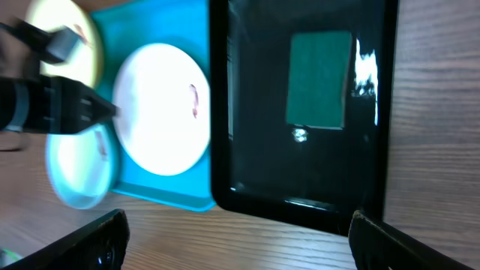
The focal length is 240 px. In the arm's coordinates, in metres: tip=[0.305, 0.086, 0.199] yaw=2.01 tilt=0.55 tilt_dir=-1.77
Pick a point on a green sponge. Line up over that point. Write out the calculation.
Green sponge: pixel (320, 52)
Going straight down, the gripper lands at: (317, 148)
Error right in the picture: about 0.004 m
Error up in the picture: about 0.099 m
Picture right, in the arm's axes = (cos(yaw), sin(yaw)) = (cos(2.01), sin(2.01)) = (-0.425, 0.905)
Picture up, in the arm's axes = (-sin(yaw), cos(yaw)) = (-0.905, -0.425)
Move = error right * picture right + error up * picture up = 0.004 * (-0.425, 0.905) + 0.099 * (-0.905, -0.425) = (-0.091, -0.038) m
Goal = tip + move = (0.305, 0.086) + (-0.091, -0.038) = (0.214, 0.048) m
Distance to move = sqrt((-0.091)^2 + (-0.038)^2) = 0.099 m
Already lined up (within 0.02 m)? 0.099 >= 0.02, so no
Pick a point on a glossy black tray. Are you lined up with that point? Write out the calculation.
Glossy black tray: pixel (294, 179)
Going straight down, the gripper lands at: (317, 148)
Error right in the picture: about -0.024 m
Error up in the picture: about -0.040 m
Picture right, in the arm's axes = (cos(yaw), sin(yaw)) = (cos(2.01), sin(2.01)) = (-0.425, 0.905)
Picture up, in the arm's axes = (-sin(yaw), cos(yaw)) = (-0.905, -0.425)
Move = error right * picture right + error up * picture up = -0.024 * (-0.425, 0.905) + (-0.040) * (-0.905, -0.425) = (0.046, -0.005) m
Goal = tip + move = (0.305, 0.086) + (0.046, -0.005) = (0.351, 0.081) m
Distance to move = sqrt(0.046^2 + (-0.005)^2) = 0.046 m
Lined up (within 0.02 m)? 0.046 >= 0.02, so no
